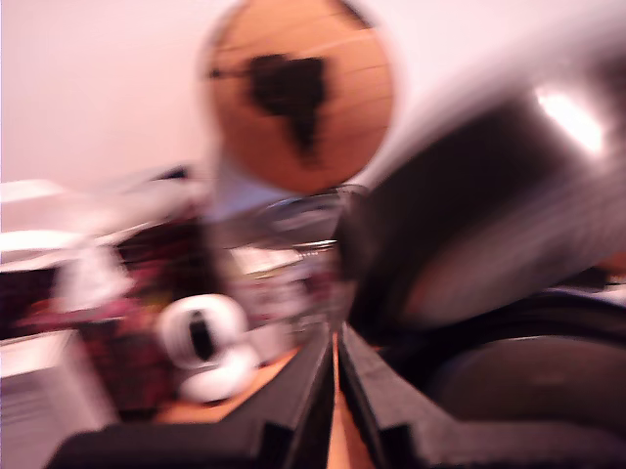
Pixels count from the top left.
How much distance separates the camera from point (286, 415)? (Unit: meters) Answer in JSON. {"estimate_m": 0.081}
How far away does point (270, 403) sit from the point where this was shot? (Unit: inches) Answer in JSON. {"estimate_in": 3.4}
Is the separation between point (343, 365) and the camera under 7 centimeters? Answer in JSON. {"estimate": false}
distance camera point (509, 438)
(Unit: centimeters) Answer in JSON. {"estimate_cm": 5.4}
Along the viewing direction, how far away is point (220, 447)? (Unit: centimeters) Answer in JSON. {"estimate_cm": 5.4}
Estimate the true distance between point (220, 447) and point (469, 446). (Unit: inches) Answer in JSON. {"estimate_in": 1.2}
